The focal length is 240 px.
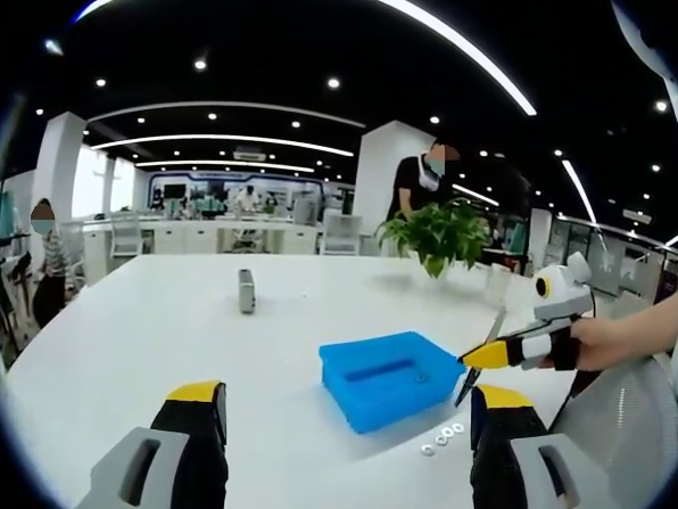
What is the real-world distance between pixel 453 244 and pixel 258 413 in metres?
0.69

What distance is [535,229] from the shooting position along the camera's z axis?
436.1 cm

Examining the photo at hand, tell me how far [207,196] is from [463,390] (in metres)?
5.61

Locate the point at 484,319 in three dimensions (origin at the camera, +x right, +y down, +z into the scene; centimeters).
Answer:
(40.0, 17.5, 55.9)

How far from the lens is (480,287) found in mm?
924

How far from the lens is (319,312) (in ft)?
1.73

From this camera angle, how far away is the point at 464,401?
0.25m

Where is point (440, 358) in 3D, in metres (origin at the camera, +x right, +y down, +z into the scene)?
(0.145, 0.147, 0.298)

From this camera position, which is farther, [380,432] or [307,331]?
[307,331]

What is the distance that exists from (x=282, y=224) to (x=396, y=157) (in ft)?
5.59

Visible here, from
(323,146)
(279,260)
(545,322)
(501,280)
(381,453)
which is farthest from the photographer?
(323,146)

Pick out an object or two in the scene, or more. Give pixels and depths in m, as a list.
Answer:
- blue container (389,375): 0.314 m
- potted plant (435,234): 0.672 m

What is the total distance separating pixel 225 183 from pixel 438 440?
5593 mm

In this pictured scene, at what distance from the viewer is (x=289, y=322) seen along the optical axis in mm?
461

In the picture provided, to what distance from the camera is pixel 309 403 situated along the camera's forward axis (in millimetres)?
248

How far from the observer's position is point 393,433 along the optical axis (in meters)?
0.21

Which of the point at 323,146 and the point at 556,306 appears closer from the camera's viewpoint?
the point at 556,306

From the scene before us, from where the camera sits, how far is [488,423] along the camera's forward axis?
6.1 centimetres
